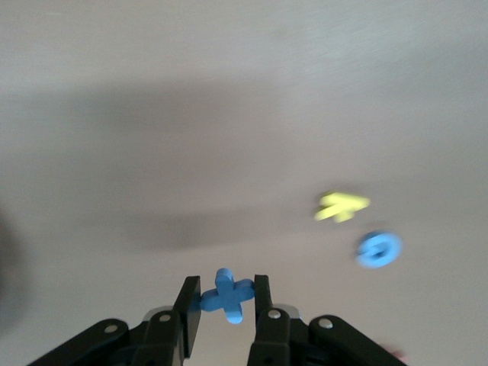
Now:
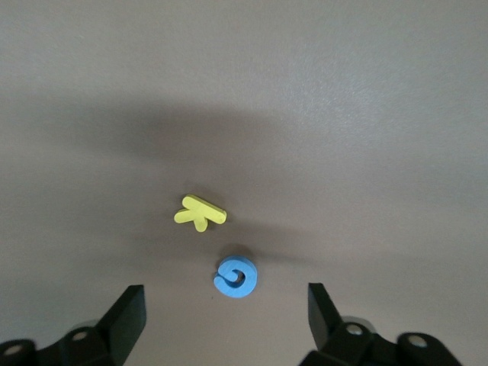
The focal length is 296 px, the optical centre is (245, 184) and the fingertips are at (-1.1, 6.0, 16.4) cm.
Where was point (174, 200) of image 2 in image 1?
[311, 201]
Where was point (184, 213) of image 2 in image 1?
[329, 208]
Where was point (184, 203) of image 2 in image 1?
[326, 201]
